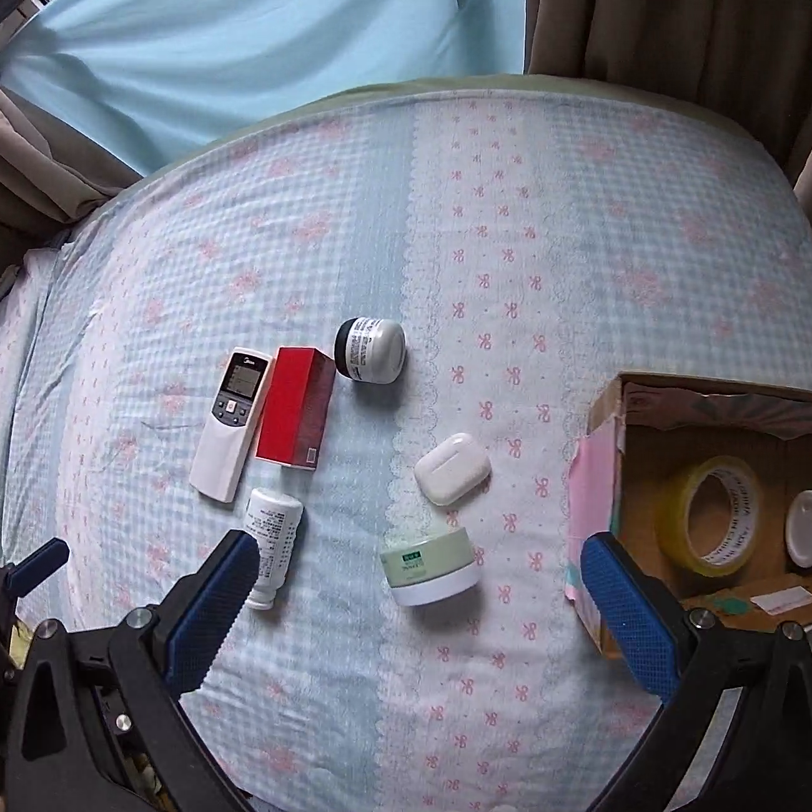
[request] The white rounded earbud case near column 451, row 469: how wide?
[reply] 60 mm
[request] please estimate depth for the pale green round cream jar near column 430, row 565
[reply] 246 mm
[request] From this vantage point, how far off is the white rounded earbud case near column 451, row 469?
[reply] 303 mm
